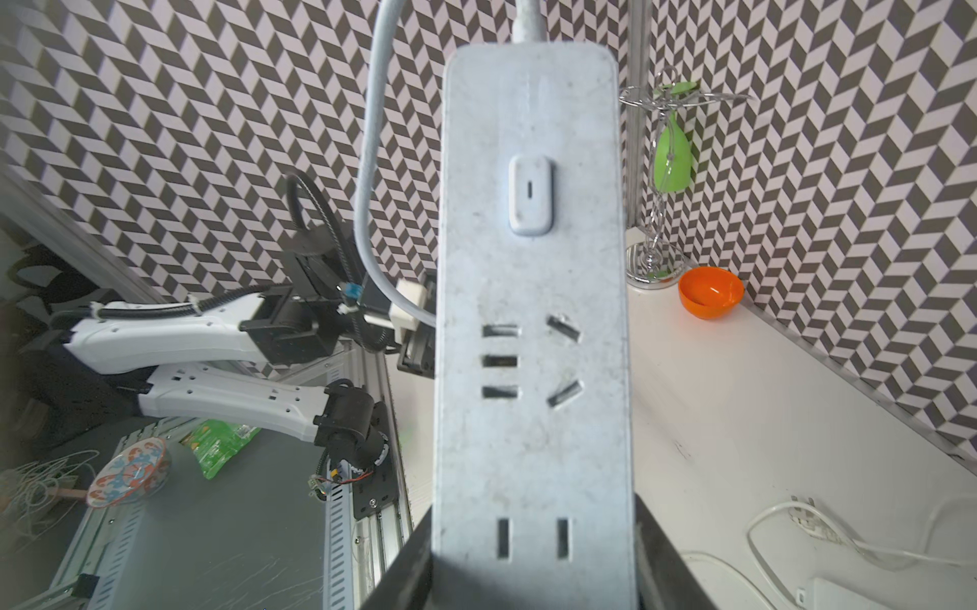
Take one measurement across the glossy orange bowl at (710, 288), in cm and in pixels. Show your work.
Actual span ≈ 10.6 cm
Edges: (689, 310), (729, 271)
Span in pixels = √((729 − 689)² + (310 − 271)²) = 56 px
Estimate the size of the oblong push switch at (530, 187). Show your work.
Actual span ≈ 1.9 cm
Edges: (530, 154), (530, 236)
Span in pixels = 236 − 154 = 82 px
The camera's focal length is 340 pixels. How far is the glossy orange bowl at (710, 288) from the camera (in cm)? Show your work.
Depth = focal length × actual span / span in pixels = 340 × 10.6 / 56 = 64.4 cm
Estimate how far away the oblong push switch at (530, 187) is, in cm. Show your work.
Depth = focal length × actual span / span in pixels = 340 × 1.9 / 82 = 7.9 cm
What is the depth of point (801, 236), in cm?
50.4
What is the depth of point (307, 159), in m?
0.591
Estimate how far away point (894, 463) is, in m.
0.468
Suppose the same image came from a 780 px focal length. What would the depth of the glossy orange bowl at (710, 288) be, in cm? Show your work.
Depth = focal length × actual span / span in pixels = 780 × 10.6 / 56 = 147.6 cm
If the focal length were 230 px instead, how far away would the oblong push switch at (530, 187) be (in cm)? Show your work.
Depth = focal length × actual span / span in pixels = 230 × 1.9 / 82 = 5.3 cm
